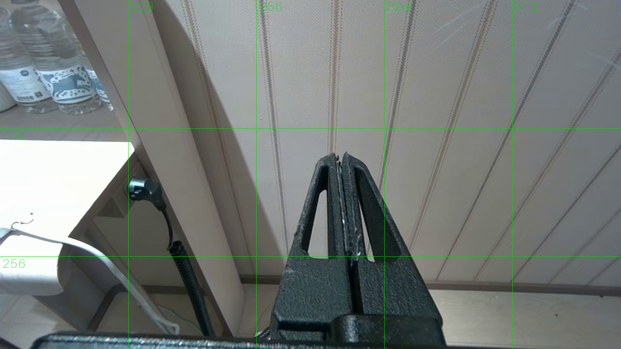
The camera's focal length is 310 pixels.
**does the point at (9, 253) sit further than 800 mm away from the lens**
no

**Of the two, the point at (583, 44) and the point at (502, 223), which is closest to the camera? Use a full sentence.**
In the depth comparison of the point at (583, 44) and the point at (502, 223), the closer one is the point at (583, 44).

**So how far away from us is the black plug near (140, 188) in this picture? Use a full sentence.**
From the lens, the black plug near (140, 188) is about 448 mm away.

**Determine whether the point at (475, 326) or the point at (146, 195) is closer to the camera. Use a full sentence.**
Of the point at (475, 326) and the point at (146, 195), the camera is closer to the point at (146, 195).

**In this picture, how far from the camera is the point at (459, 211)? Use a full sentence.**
The point at (459, 211) lies at roughly 736 mm from the camera.

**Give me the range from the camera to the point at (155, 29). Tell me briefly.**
The point at (155, 29) is at a depth of 495 mm.

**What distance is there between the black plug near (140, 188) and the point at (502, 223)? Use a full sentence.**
From the black plug near (140, 188) to the point at (502, 223) it is 776 mm.

